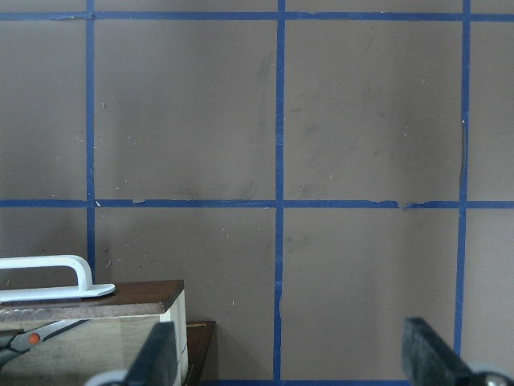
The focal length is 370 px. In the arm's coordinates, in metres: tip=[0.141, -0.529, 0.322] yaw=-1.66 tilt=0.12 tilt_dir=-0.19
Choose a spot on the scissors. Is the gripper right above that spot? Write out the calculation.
Scissors: at (17, 342)
Where the gripper would land: (267, 243)
Gap right in the picture ≈ -0.247 m
Gap up in the picture ≈ -0.074 m
Picture right, in the arm's axes = (cos(yaw), sin(yaw)) = (cos(-1.66), sin(-1.66)) = (-0.089, -0.996)
Picture up, in the arm's axes = (-sin(yaw), cos(yaw)) = (0.996, -0.089)
Move = gap right * picture right + gap up * picture up = -0.247 * (-0.089, -0.996) + (-0.074) * (0.996, -0.089) = (-0.052, 0.253) m
Goal = tip + move = (0.141, -0.529) + (-0.052, 0.253) = (0.089, -0.276) m
Distance to move = sqrt((-0.052)^2 + 0.253^2) = 0.258 m
Lined up (within 0.02 m)? 0.258 >= 0.02, so no
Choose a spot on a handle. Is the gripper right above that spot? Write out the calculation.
Handle: at (74, 261)
Where the gripper would land: (267, 243)
Gap right in the picture ≈ -0.192 m
Gap up in the picture ≈ 0.001 m
Picture right, in the arm's axes = (cos(yaw), sin(yaw)) = (cos(-1.66), sin(-1.66)) = (-0.089, -0.996)
Picture up, in the arm's axes = (-sin(yaw), cos(yaw)) = (0.996, -0.089)
Move = gap right * picture right + gap up * picture up = -0.192 * (-0.089, -0.996) + 0.001 * (0.996, -0.089) = (0.018, 0.191) m
Goal = tip + move = (0.141, -0.529) + (0.018, 0.191) = (0.159, -0.338) m
Distance to move = sqrt(0.018^2 + 0.191^2) = 0.192 m
Lined up (within 0.02 m)? 0.192 >= 0.02, so no
